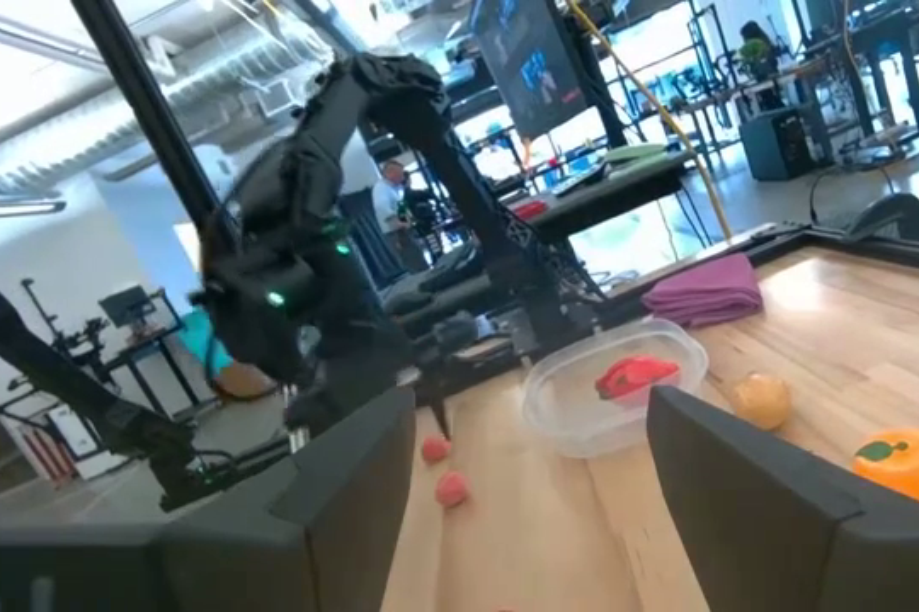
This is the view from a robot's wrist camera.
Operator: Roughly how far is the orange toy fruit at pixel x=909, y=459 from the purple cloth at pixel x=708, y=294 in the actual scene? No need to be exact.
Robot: Around 15 inches.
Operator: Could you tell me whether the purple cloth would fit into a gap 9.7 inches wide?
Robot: Yes.
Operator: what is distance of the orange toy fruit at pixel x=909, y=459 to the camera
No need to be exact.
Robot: Estimated at 11 inches.
